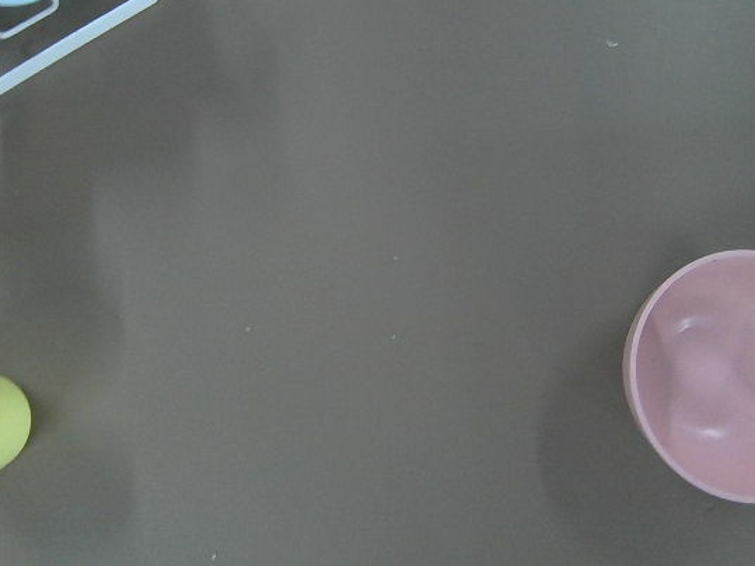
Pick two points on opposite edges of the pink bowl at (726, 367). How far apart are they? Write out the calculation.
Actual span: about 13.6 cm
Opposite edges: (726, 252), (726, 498)
Apparent span = 498 - 252 = 246 px
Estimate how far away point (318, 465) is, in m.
0.387
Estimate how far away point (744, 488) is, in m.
0.362
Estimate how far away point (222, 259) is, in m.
0.398
